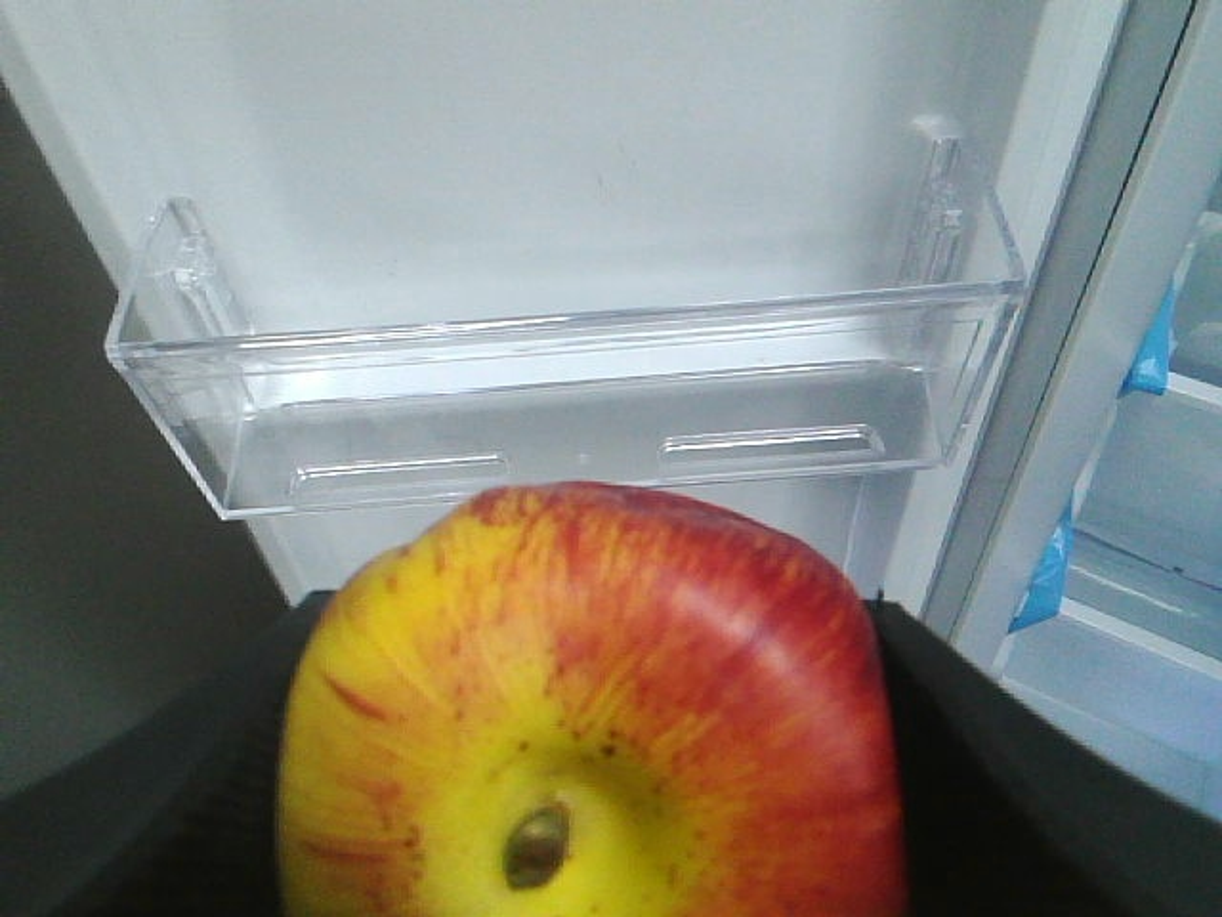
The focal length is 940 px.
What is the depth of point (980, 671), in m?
0.099
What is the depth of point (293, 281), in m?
0.354
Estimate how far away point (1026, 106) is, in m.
0.286
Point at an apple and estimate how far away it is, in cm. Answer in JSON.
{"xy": [600, 698], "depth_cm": 9.1}
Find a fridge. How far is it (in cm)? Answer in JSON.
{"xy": [825, 268], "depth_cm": 35.7}
